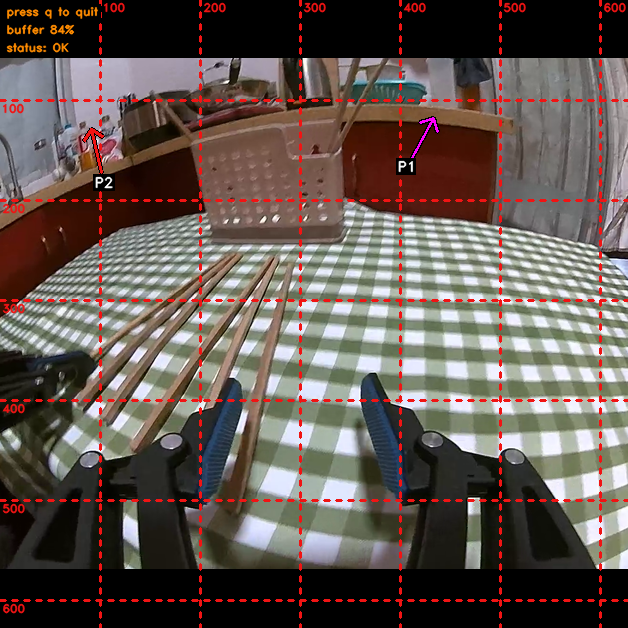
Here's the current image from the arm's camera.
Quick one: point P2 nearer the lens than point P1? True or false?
False
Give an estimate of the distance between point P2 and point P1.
135.3 cm
